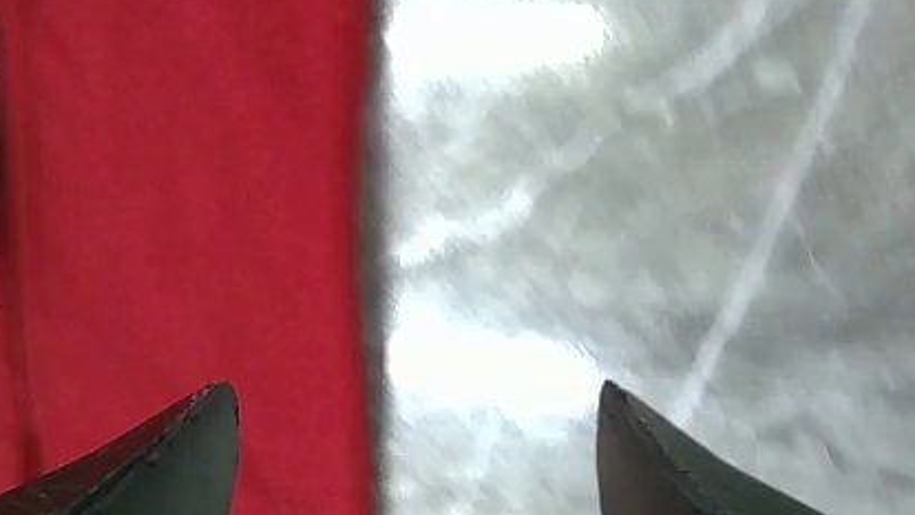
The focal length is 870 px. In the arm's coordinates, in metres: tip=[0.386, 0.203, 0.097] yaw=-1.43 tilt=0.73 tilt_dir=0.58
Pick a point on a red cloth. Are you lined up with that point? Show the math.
Red cloth: at (51, 16)
Where the gripper would land if lowered straight down: (543, 302)
Offset right in the image ≈ -0.145 m
Offset up in the image ≈ 0.076 m
Image right, in the arm's axes = (cos(yaw), sin(yaw)) = (cos(-1.43), sin(-1.43)) = (0.140, -0.990)
Image up, in the arm's axes = (-sin(yaw), cos(yaw)) = (0.990, 0.140)
Move = offset right × image right + offset up × image up = -0.145 × (0.140, -0.990) + 0.076 × (0.990, 0.140) = (0.055, 0.154) m
Target = tip + move = (0.386, 0.203) + (0.055, 0.154) = (0.441, 0.357) m
Length of the move = √(0.055² + 0.154²) = 0.164 m
Lined up (within 0.02 m)? 0.164 ≥ 0.02, so no
